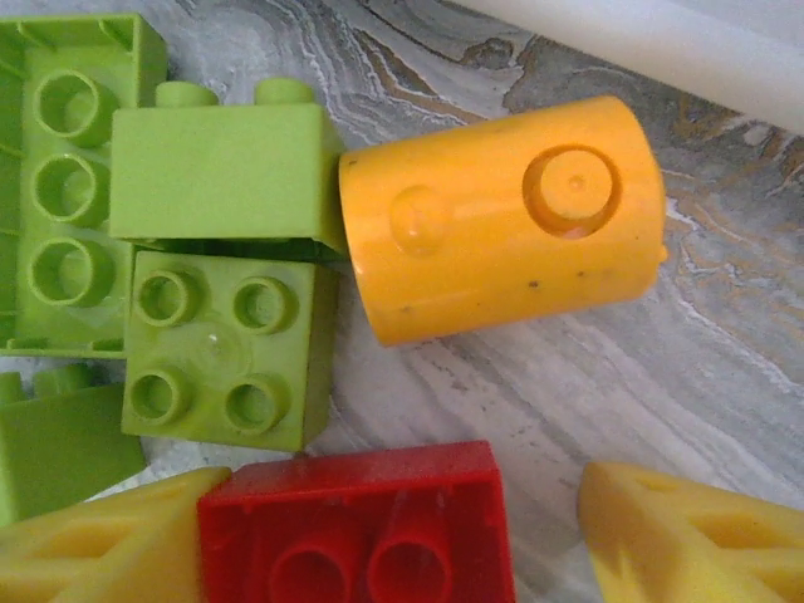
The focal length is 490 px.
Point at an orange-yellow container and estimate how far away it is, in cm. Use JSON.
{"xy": [520, 216], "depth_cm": 6.7}
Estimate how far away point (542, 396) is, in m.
0.10
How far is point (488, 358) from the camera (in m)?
0.10
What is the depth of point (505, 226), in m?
0.07
